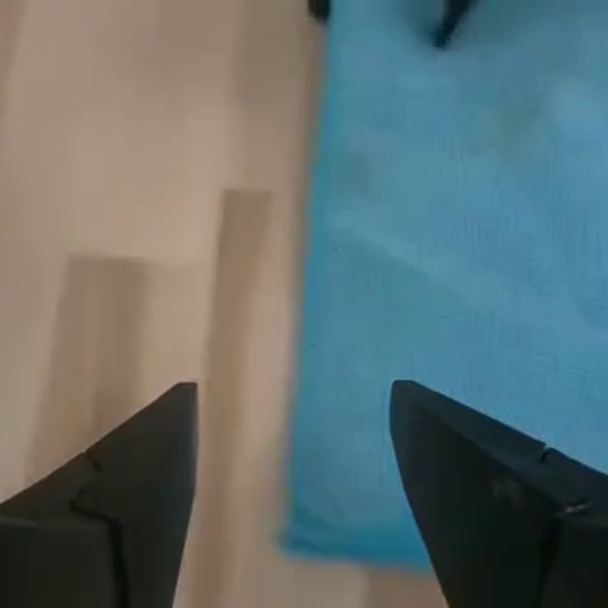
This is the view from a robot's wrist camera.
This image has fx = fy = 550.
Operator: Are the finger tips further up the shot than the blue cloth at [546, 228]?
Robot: No.
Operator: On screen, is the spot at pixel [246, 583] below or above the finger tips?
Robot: The spot at pixel [246, 583] appears below the finger tips in the image.
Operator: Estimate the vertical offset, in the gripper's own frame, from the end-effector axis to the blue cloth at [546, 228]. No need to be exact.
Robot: Go 20 mm up.
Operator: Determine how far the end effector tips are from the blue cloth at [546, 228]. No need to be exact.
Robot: Around 105 mm to the blue cloth.
